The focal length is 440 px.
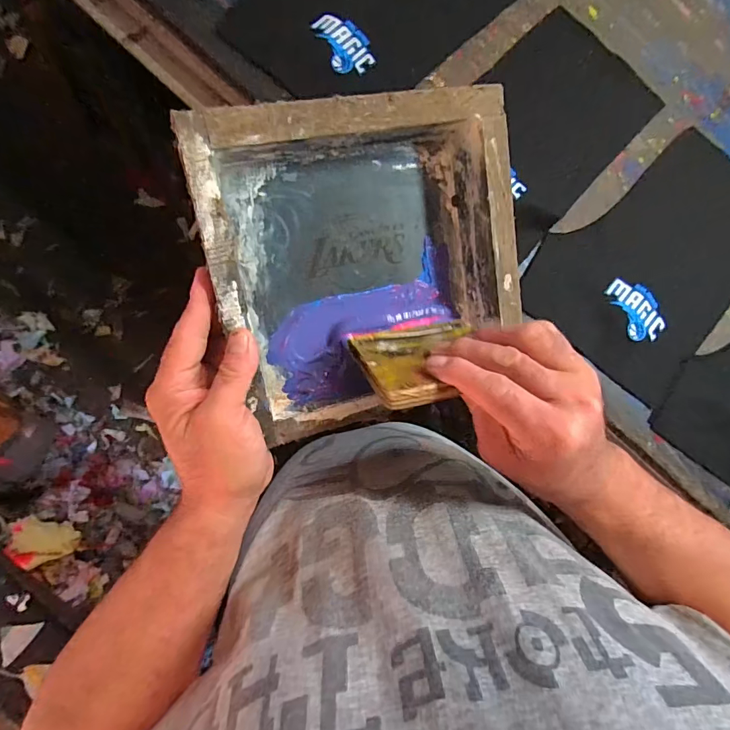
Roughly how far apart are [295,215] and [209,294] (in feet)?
0.313

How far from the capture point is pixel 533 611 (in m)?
0.238

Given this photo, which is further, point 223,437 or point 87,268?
point 87,268

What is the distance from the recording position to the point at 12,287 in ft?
4.199

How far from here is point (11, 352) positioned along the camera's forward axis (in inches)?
49.54

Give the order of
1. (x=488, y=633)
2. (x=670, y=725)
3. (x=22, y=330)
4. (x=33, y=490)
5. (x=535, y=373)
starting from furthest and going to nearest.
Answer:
(x=22, y=330) → (x=33, y=490) → (x=535, y=373) → (x=488, y=633) → (x=670, y=725)

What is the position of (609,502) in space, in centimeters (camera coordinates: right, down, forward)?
(17.0, 9.5, 30.3)

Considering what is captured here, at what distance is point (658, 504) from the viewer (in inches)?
12.16

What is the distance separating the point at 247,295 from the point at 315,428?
0.118 meters

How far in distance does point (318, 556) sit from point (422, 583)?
8.4 centimetres

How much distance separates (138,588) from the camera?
0.980ft

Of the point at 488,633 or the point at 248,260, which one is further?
the point at 248,260

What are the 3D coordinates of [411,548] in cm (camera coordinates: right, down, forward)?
(3.1, 12.3, 29.1)

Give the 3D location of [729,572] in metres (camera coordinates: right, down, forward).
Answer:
(0.259, 0.147, 0.309)

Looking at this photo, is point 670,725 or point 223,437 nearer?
point 670,725

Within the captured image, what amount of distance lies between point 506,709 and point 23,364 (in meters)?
1.513

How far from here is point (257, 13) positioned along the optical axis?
0.553 m

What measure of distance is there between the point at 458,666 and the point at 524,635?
3.8 cm

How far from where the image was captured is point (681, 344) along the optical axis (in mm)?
565

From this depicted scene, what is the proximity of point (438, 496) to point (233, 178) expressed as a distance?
0.283 meters

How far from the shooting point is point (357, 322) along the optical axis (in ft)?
1.225

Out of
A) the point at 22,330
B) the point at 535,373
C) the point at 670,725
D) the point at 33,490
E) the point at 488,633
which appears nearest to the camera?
the point at 670,725

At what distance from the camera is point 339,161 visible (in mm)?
346
